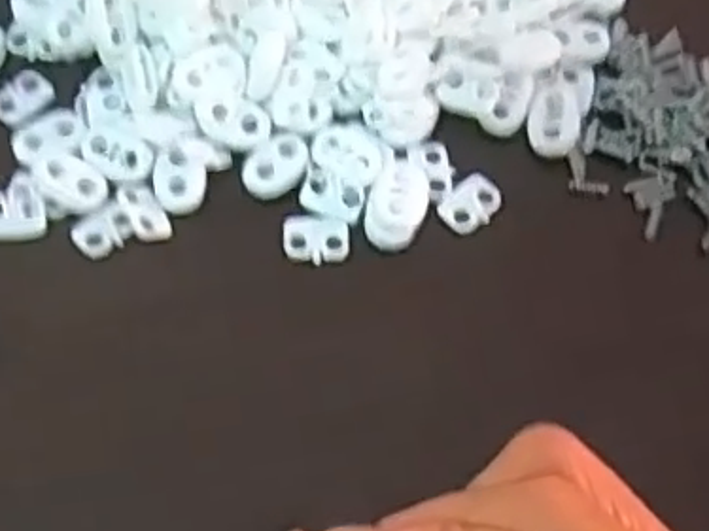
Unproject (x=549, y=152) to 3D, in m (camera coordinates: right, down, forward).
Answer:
(0.058, -0.034, 0.327)

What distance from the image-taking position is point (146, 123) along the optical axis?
1.037 feet

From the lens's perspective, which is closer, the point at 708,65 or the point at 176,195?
the point at 176,195

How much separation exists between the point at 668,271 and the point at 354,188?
9.4 centimetres

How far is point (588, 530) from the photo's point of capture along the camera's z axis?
18.6 cm

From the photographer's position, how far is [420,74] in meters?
0.320

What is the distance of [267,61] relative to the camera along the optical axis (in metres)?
0.321

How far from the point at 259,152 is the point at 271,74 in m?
0.024

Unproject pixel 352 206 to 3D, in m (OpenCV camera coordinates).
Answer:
(-0.001, -0.017, 0.314)

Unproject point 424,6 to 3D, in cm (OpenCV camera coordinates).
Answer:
(2.1, -7.9, 33.0)

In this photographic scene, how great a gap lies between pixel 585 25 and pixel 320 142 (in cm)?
9.6

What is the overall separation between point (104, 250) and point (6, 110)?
59mm

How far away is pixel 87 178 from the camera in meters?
0.308

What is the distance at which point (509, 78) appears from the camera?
33.2 centimetres

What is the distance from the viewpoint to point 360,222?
1.026 ft

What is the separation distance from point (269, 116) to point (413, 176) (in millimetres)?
47

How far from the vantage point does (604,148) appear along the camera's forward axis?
331mm

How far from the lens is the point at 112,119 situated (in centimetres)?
31.8

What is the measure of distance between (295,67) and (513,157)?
7.1 centimetres
